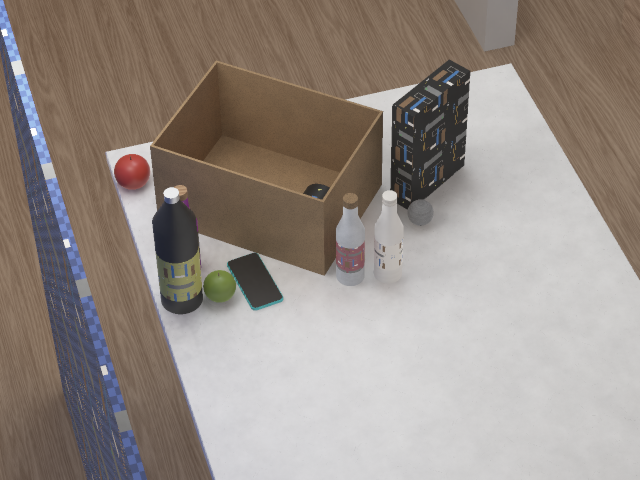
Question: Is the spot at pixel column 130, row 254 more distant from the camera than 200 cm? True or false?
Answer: True

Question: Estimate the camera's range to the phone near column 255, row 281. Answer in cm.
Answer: Somewhere near 373 cm.

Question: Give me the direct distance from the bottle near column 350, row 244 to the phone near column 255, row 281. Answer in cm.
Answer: My estimate is 23 cm.

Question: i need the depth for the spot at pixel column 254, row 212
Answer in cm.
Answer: Maybe 371 cm.

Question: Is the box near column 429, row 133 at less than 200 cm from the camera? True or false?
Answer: False

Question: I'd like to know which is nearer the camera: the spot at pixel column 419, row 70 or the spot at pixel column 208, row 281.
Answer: The spot at pixel column 208, row 281, I think.

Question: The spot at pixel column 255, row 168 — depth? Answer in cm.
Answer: It's 398 cm away.

